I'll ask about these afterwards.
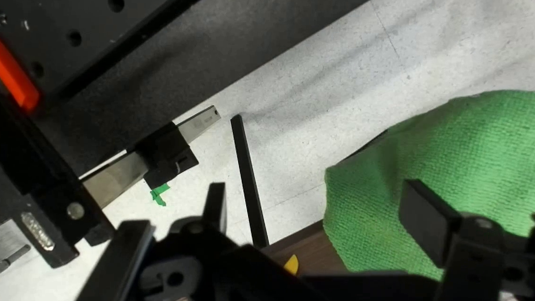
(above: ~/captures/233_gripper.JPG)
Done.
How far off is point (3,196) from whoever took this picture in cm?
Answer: roughly 14 cm
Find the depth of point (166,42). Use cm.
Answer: roughly 15 cm
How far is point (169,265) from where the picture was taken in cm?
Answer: roughly 11 cm
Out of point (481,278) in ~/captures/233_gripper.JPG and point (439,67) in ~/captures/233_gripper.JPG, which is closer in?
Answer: point (481,278) in ~/captures/233_gripper.JPG
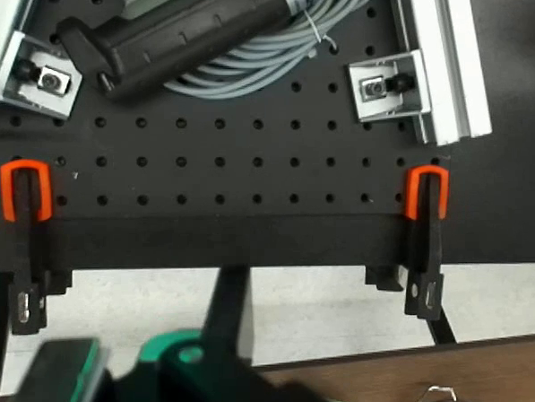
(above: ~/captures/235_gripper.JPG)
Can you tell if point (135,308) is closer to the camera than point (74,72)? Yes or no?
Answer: no
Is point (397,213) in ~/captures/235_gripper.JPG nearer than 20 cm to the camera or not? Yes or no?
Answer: no
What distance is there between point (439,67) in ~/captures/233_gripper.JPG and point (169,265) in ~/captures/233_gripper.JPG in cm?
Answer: roughly 91 cm
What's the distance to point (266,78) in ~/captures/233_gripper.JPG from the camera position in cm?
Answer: roughly 98 cm
